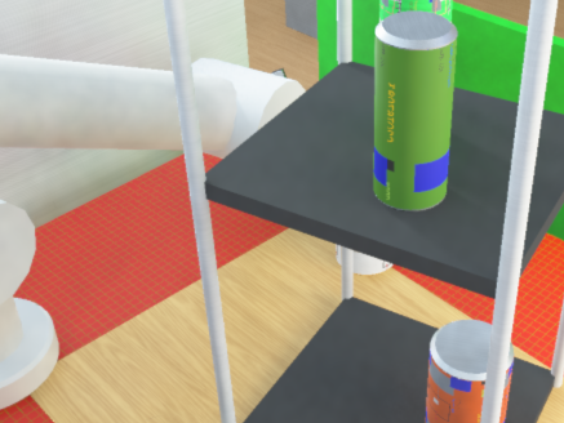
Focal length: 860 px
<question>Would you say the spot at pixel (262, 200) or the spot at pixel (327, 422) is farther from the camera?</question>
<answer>The spot at pixel (327, 422).</answer>
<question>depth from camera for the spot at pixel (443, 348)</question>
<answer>0.754 m.</answer>
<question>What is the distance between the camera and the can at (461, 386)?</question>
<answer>0.736 m.</answer>
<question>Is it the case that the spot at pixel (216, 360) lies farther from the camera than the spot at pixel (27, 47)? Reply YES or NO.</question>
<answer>NO.</answer>
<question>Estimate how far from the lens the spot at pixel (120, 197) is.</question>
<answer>1.185 m.</answer>
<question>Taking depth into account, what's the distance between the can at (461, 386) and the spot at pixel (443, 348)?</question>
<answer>0.037 m.</answer>
